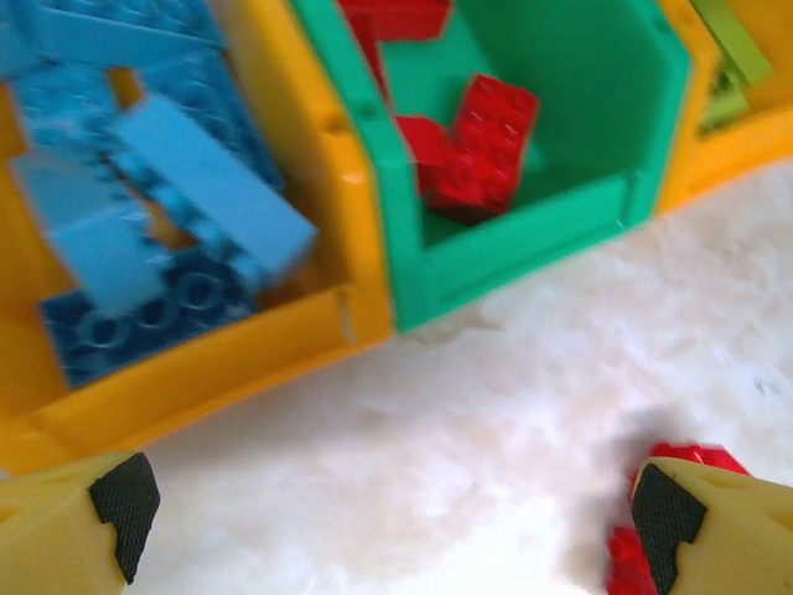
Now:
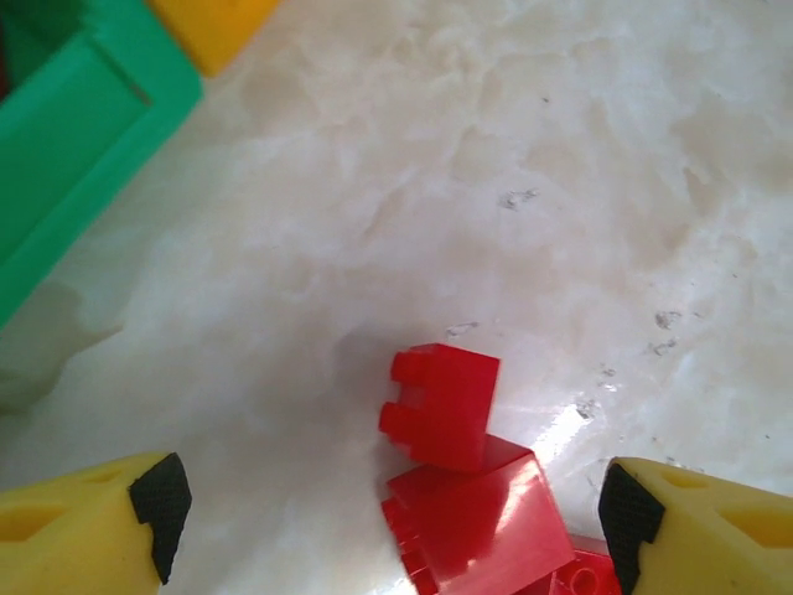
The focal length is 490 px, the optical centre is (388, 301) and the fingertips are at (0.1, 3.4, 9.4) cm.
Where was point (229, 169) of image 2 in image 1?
[600, 269]
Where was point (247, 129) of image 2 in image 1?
[619, 252]
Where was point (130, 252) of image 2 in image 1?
[526, 286]
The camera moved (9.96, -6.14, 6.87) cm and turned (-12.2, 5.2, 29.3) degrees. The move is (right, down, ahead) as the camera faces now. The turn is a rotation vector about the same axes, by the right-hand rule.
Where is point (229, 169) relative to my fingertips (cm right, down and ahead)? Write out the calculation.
Match in image 1: (600, 269)
Lens distortion: small
Without the rotation = (600, 269) rotated by (12.2, -5.2, -29.3) degrees = (492, 75)
Parallax in x = 492 - 229 = 263 px
Pixels from centre = 492 - 388 = 104 px
Depth = (focal length × move right - pixels from centre × move ahead) / parallax = (490 × 9.96 - 104 × 6.87) / 263 = (4880.4 - 714.48) / 263 = 4165.92 / 263 = 15.8 cm
Right of the camera = (x - centre x) × depth / focal length = (229 - 388) × 15.8 / 490 = -5.1 cm
Down from the camera = (y - centre y) × depth / focal length = (169 - 301) × 15.8 / 490 = -4.3 cm
From the fingertips = (right, down, depth) - fingertips = (-5.1, -4.3, 15.8) - (0.1, 3.4, 9.4) = (-5.2, -7.7, 6.4) cm
If I closed now, would that point be between the fingertips? no
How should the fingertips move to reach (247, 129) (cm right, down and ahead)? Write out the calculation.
Match in image 1: (619, 252)
Lens distortion: small
Without the rotation = (619, 252) rotated by (12.2, -5.2, -29.3) degrees = (501, 49)
Parallax in x = 501 - 247 = 254 px
Pixels from centre = 501 - 388 = 113 px
Depth = (focal length × move right - pixels from centre × move ahead) / parallax = (490 × 9.96 - 113 × 6.87) / 254 = (4880.4 - 776.31) / 254 = 4104.09 / 254 = 16.2 cm
Right of the camera = (x - centre x) × depth / focal length = (247 - 388) × 16.2 / 490 = -4.7 cm
Down from the camera = (y - centre y) × depth / focal length = (129 - 301) × 16.2 / 490 = -5.7 cm
From the fingertips = (right, down, depth) - fingertips = (-4.7, -5.7, 16.2) - (0.1, 3.4, 9.4) = (-4.8, -9.1, 6.8) cm
If I closed now, would that point be between the fingertips? no
